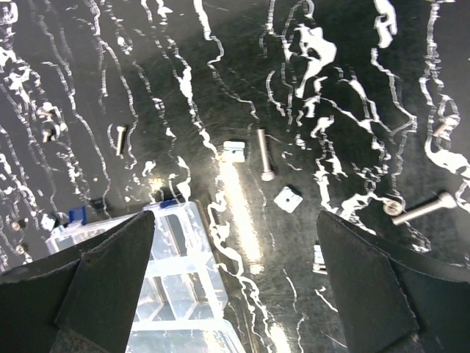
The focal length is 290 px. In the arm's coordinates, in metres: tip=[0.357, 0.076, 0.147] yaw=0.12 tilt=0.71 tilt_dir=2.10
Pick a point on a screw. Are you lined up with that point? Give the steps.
Screw: at (446, 201)
Going straight down, the gripper lands at: (282, 168)
Error right in the image ≈ 0.137 m
Error up in the image ≈ -0.020 m
Image right, in the arm's axes = (cos(yaw), sin(yaw)) = (cos(0.12), sin(0.12)) = (0.993, 0.120)
Image up, in the arm's axes = (-sin(yaw), cos(yaw)) = (-0.120, 0.993)
Move = error right × image right + error up × image up = 0.137 × (0.993, 0.120) + (-0.020) × (-0.120, 0.993) = (0.138, -0.003) m
New position = tip + move = (0.357, 0.076) + (0.138, -0.003) = (0.495, 0.073) m
Length of the move = √(0.138² + (-0.003)²) = 0.138 m
Lined up (within 0.02 m)? 0.138 ≥ 0.02, so no
